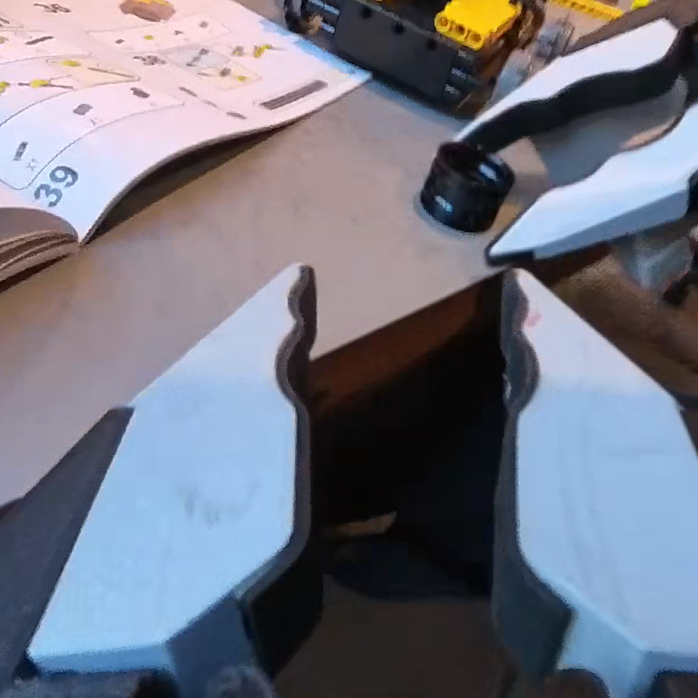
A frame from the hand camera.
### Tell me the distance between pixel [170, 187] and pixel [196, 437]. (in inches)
I'd say 5.4 inches.

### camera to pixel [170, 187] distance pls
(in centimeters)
It's about 20.8 centimeters away.

